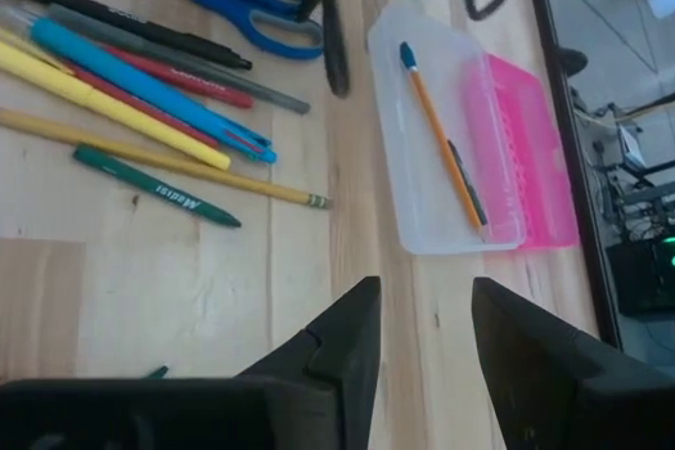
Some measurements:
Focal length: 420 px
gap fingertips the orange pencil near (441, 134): 30.2 cm
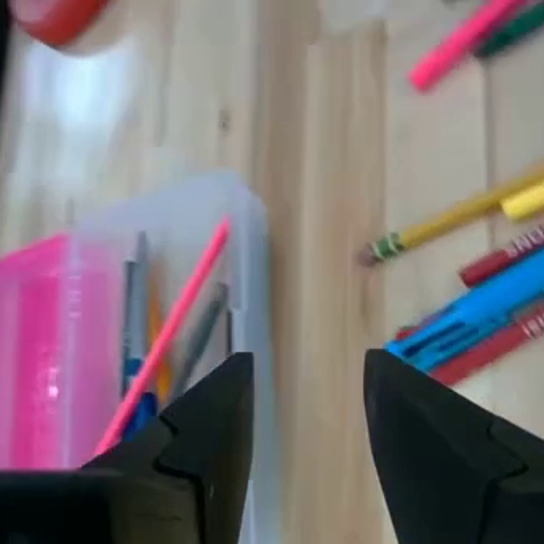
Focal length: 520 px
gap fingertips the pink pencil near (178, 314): 17.6 cm
